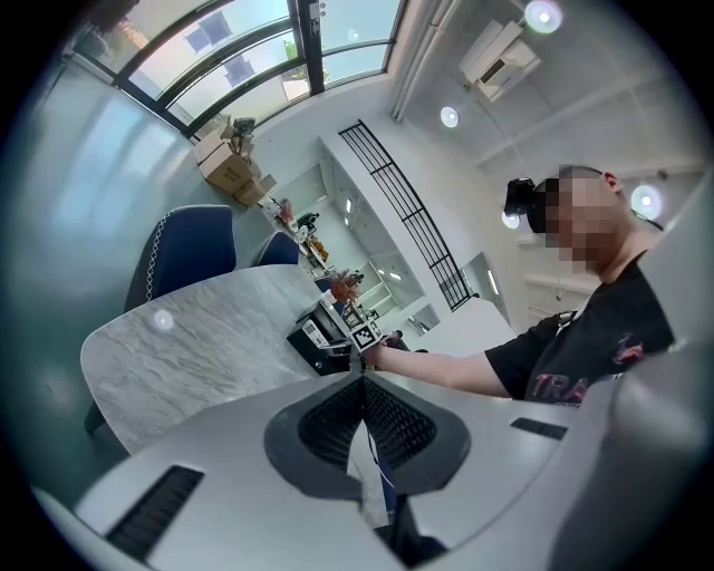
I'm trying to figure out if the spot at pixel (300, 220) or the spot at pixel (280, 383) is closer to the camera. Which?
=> The spot at pixel (280, 383).
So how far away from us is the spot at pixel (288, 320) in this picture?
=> About 51.3 centimetres.
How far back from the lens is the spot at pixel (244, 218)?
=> About 268.1 centimetres.
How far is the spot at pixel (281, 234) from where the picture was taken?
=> About 77.4 centimetres.
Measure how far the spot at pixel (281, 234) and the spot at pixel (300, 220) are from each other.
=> About 576.9 centimetres.
